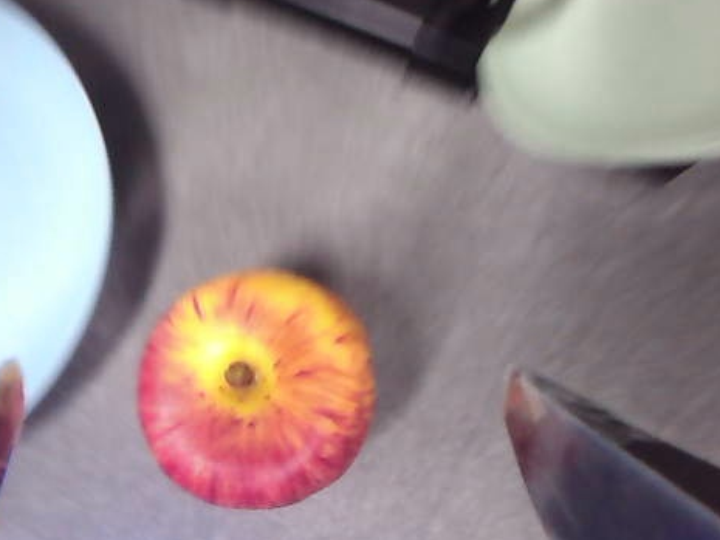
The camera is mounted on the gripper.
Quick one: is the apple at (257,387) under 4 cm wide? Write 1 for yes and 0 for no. 0
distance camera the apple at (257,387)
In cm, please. About 18.9 cm
